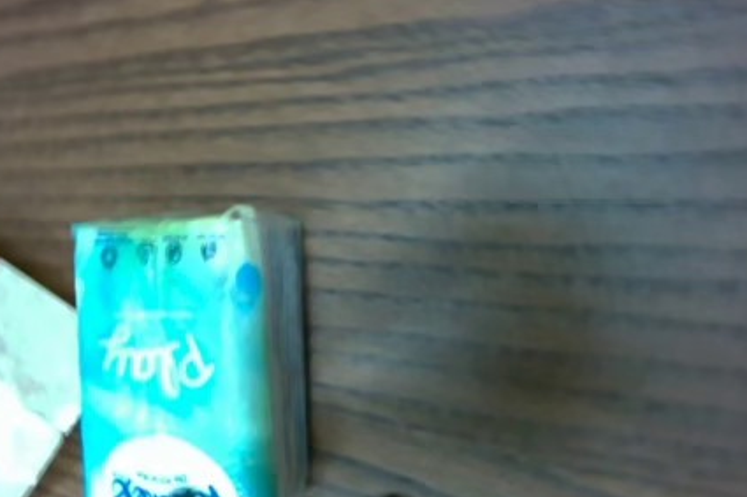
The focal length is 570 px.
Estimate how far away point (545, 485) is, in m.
0.128
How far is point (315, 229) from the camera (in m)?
0.142
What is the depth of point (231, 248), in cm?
11.7
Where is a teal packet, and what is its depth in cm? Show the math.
Location: (185, 280)
Edges: (81, 382), (304, 375)
Span in pixels = √((304 - 81)² + (382 - 375)²) = 223 px
Real span ≈ 5.1 cm
Depth = focal length × real span / span in pixels = 570 × 5.1 / 223 = 13.0 cm
